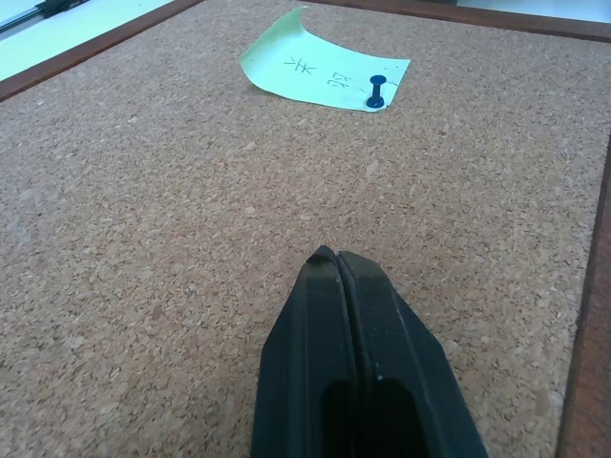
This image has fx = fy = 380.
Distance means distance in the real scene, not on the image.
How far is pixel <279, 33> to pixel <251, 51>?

20 millimetres

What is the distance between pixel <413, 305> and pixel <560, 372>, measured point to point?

36 millimetres

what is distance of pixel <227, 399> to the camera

86 millimetres

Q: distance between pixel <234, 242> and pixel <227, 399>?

47 millimetres

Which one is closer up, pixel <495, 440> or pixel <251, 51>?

Pixel <495, 440>

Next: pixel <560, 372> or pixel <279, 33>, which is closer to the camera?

Pixel <560, 372>

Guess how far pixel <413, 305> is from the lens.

99 millimetres

